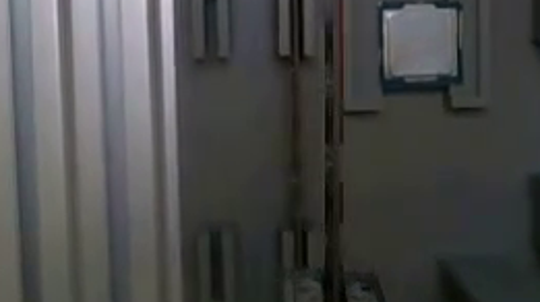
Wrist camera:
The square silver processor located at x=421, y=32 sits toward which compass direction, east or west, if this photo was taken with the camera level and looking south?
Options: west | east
west
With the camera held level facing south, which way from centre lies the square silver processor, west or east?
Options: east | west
west
